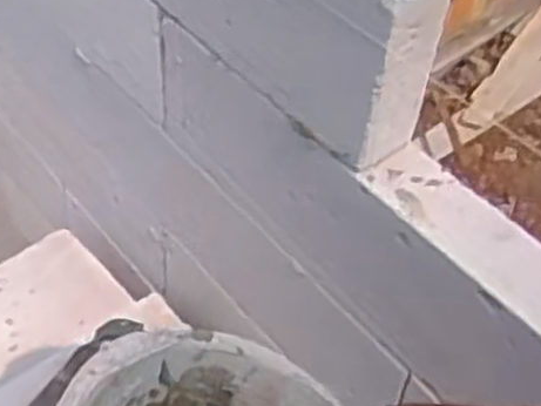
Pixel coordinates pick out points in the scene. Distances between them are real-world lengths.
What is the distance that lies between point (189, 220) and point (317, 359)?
10.05 inches

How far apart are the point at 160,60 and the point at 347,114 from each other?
0.33 m

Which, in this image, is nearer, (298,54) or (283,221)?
(298,54)

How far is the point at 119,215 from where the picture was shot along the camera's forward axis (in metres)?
1.45

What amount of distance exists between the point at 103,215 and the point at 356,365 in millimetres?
591

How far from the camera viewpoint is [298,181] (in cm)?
94.6

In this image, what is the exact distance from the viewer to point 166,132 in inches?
45.72

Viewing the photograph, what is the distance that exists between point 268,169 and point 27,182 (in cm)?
98.8

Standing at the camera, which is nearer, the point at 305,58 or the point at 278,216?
the point at 305,58

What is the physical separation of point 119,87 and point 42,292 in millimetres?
403

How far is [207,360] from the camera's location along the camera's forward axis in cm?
67.4

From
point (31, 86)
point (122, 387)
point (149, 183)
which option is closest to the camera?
point (122, 387)

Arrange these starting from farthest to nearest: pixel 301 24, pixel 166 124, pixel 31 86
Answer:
pixel 31 86 → pixel 166 124 → pixel 301 24

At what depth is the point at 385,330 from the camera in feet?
3.16

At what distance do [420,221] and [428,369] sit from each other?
6.79 inches

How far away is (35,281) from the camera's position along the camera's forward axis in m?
1.42

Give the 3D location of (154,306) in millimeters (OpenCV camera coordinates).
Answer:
(-175, 154, 1341)

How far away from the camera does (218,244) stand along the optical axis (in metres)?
1.19

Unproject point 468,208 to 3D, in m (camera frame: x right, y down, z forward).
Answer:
(0.178, 0.003, 0.850)

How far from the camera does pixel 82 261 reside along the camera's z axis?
147.6 cm

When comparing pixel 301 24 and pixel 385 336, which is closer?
pixel 301 24

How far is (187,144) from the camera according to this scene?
1.12m

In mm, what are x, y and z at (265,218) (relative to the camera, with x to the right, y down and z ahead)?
(-7, 17, 1048)
